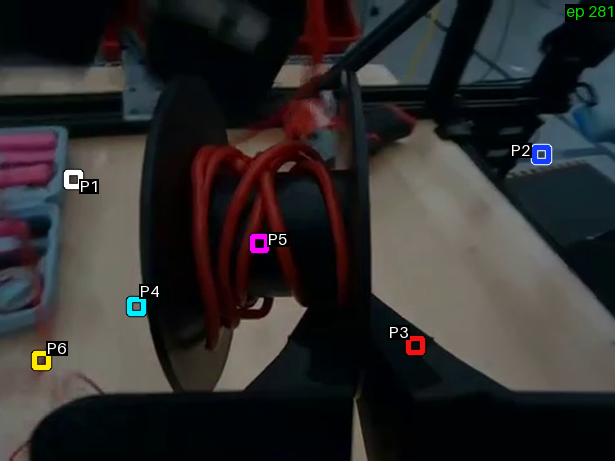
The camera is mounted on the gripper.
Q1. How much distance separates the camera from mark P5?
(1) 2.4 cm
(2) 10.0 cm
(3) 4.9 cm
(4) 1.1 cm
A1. 2

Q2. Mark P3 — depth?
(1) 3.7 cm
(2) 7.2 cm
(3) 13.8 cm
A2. 2

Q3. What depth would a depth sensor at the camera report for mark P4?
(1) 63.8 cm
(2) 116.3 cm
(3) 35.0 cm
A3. 3

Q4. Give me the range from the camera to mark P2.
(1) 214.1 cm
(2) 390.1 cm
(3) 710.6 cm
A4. 1

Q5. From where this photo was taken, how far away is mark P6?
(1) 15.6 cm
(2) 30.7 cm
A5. 2

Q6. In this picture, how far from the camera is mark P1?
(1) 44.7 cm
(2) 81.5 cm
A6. 1

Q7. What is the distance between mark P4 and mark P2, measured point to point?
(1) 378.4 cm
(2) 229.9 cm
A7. 2

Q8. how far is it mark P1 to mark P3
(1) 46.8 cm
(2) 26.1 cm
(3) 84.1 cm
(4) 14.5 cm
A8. 1

